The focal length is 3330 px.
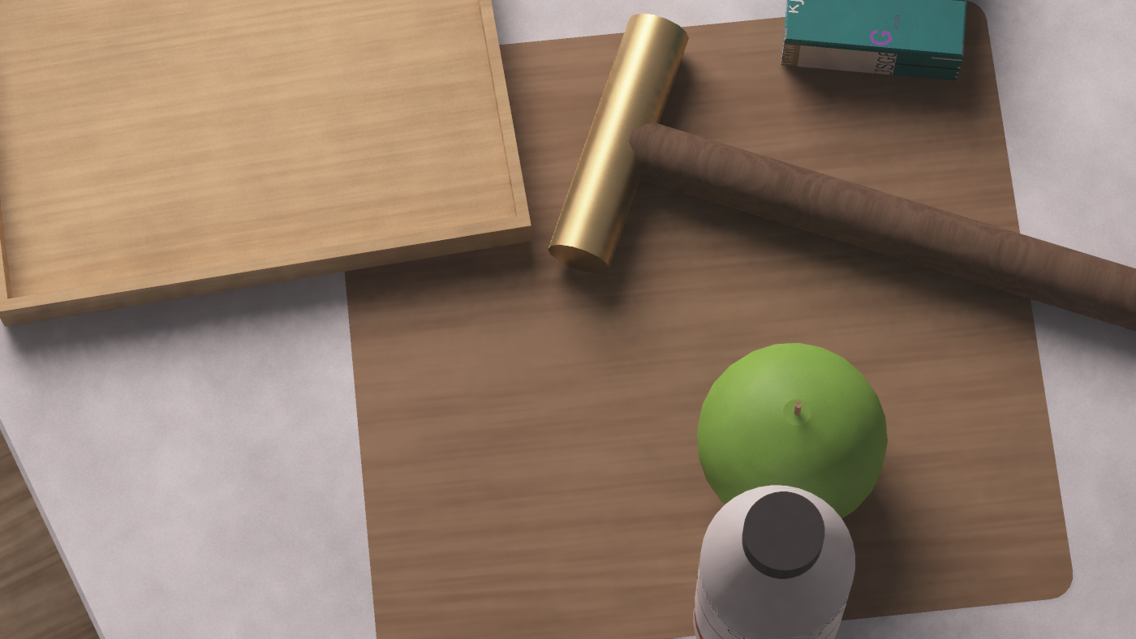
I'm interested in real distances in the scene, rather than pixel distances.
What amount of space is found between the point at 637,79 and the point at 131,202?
0.221m

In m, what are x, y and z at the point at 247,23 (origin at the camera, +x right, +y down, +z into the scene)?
(-0.138, -0.128, 1.437)

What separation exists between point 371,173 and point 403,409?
0.105 meters

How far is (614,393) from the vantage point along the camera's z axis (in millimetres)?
1386

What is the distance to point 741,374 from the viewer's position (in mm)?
1326

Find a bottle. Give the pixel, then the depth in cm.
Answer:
[773, 568], 121.7 cm

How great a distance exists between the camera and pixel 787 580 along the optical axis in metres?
1.234

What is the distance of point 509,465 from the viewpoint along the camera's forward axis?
137.7 cm

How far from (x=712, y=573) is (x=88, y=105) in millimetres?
363

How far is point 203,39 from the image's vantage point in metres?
1.435

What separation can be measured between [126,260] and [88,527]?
0.116 meters

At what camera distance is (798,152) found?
55.90 inches

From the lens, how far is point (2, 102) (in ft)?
4.680

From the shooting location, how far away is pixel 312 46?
143.4 cm

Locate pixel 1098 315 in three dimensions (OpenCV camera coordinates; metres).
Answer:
(0.220, -0.002, 1.380)
